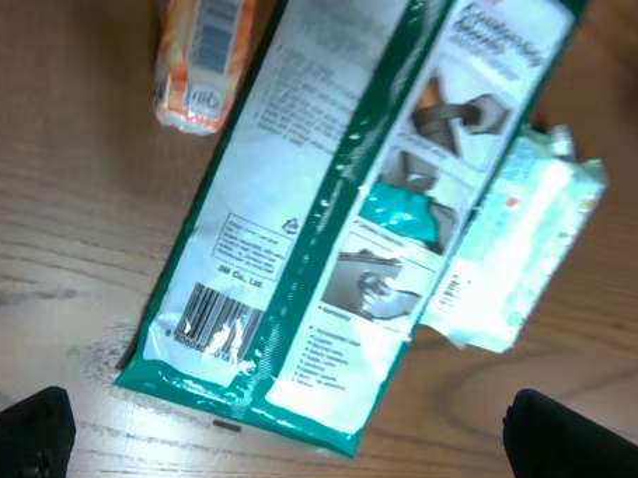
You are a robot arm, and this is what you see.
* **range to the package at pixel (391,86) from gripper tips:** 176 mm
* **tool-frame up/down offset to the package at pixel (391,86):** 48 mm up
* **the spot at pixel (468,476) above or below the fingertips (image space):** below
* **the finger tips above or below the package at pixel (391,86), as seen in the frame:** below
